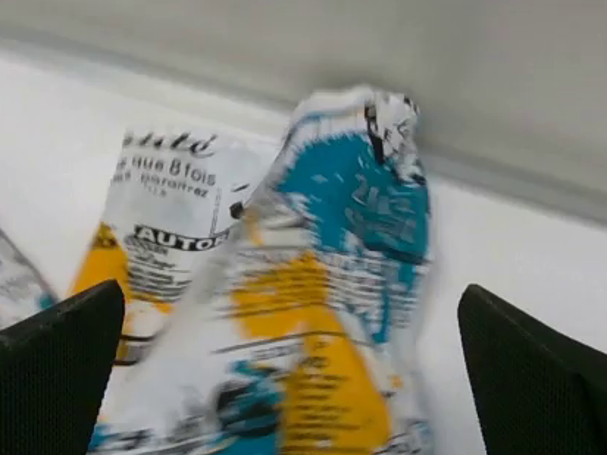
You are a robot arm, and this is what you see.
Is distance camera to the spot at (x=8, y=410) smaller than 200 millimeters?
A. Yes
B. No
A.
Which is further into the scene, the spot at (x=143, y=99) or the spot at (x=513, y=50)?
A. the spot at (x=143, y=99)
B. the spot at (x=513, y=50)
A.
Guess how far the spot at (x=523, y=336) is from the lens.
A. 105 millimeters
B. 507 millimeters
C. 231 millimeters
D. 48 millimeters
A.
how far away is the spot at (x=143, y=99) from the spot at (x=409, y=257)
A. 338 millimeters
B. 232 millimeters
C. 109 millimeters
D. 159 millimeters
B.
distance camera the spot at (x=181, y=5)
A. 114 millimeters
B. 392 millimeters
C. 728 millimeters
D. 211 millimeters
B.
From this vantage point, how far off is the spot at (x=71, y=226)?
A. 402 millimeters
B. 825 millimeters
A.
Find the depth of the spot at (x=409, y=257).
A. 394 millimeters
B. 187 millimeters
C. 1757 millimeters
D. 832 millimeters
A.
